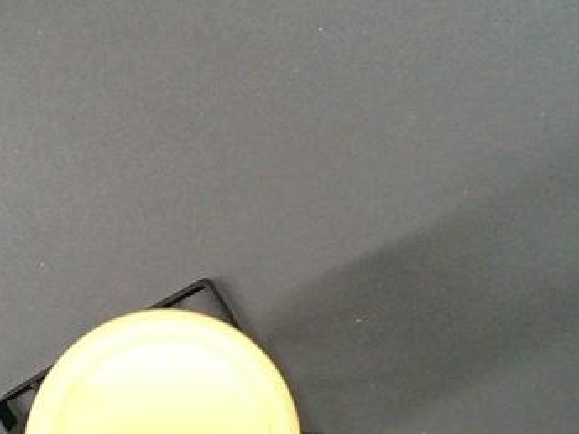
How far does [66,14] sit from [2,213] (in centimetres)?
10.4

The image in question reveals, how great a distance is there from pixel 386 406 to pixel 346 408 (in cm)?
2.0

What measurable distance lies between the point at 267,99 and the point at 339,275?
9.3cm

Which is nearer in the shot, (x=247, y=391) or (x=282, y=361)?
(x=247, y=391)

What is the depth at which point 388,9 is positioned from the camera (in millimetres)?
315

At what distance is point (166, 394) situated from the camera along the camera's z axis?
13.8cm

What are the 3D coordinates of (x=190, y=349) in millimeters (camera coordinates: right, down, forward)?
(-22, 29, 141)

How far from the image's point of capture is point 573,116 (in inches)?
12.71

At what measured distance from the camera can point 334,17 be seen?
31.4cm

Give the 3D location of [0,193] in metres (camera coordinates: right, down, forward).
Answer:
(-0.147, -0.012, 0.315)

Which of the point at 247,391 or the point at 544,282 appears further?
the point at 544,282

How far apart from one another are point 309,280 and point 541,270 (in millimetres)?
110

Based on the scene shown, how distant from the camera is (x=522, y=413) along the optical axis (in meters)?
0.335

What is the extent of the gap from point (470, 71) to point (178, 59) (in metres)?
0.137

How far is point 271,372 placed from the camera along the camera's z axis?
0.144 m

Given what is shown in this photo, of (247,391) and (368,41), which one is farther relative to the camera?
(368,41)

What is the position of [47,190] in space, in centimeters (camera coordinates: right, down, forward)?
(-12.2, -1.4, 31.5)

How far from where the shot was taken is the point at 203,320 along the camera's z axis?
14.7 cm

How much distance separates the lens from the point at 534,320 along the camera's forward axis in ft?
1.085

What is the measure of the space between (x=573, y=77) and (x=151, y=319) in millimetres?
254

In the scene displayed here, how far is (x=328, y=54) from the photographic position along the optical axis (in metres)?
0.316
